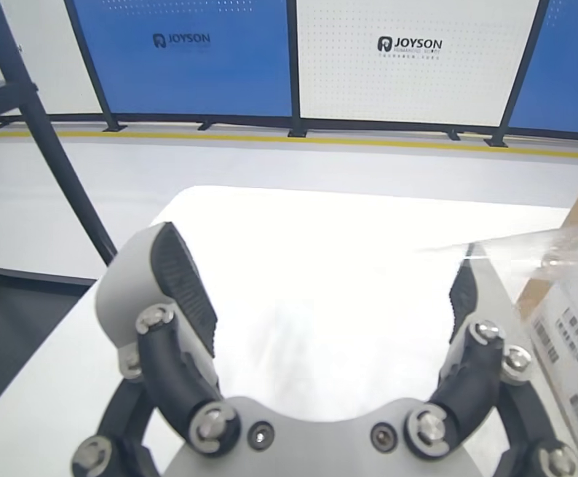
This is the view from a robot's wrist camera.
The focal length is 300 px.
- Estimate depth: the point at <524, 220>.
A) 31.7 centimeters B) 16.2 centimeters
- A) 31.7 centimeters
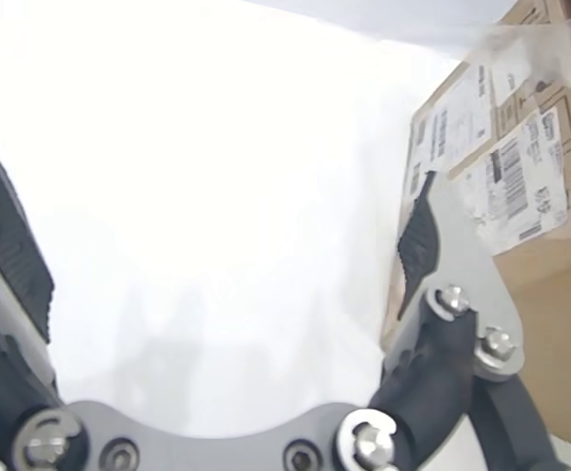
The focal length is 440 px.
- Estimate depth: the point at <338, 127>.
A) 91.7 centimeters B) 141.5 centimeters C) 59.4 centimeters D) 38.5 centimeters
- D) 38.5 centimeters
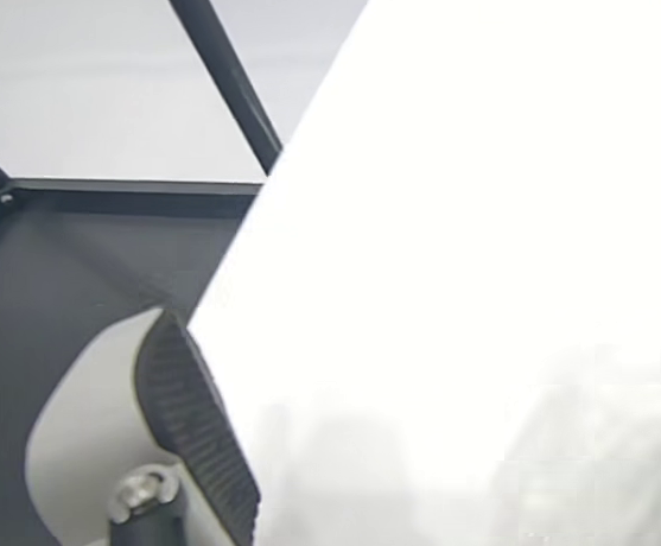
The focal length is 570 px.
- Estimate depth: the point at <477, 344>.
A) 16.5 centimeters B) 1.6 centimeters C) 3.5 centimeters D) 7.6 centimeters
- A) 16.5 centimeters
